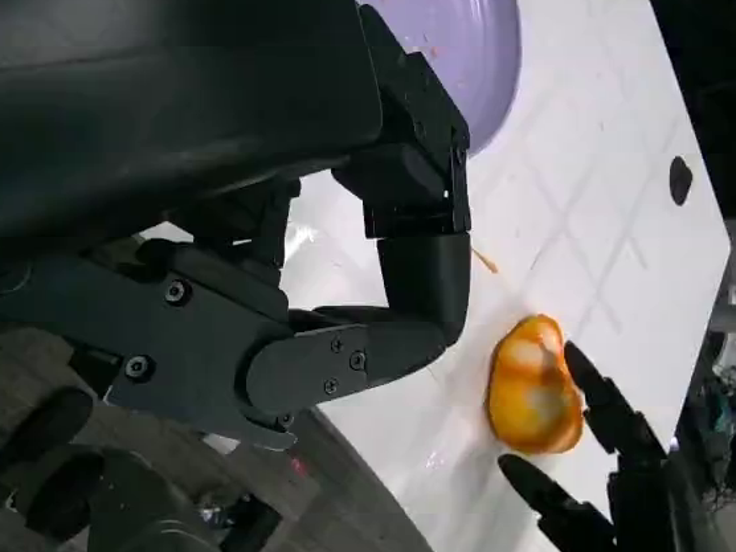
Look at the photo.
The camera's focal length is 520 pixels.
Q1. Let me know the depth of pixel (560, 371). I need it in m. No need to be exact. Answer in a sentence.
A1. Pixel (560, 371) sits 0.38m from the camera.

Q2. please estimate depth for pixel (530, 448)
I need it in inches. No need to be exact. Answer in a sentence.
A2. The estimated depth of pixel (530, 448) from the camera is 15in.

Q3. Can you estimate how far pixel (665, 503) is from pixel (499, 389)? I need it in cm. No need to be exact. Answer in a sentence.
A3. distance from pixel (499, 389) to pixel (665, 503) is roughly 13cm

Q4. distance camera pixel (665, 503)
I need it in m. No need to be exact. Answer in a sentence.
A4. The camera sees pixel (665, 503) at a depth of 0.28m.

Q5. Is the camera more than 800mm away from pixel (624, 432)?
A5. no

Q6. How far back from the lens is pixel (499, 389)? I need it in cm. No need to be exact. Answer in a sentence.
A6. Pixel (499, 389) lies at roughly 37cm from the camera.

